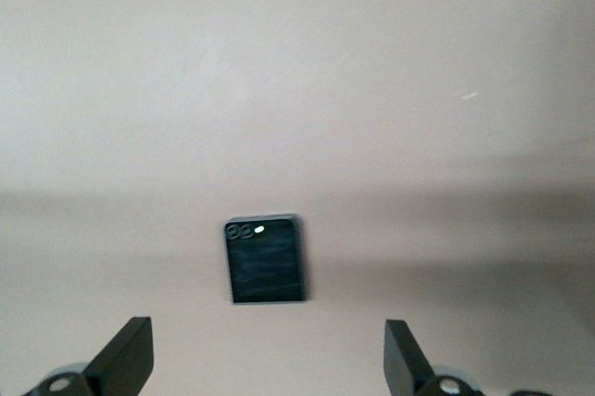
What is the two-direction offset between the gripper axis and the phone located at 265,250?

The gripper should go 1.8 cm to the left and 2.7 cm down.

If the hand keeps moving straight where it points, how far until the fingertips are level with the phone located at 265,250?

Approx. 21.2 cm.

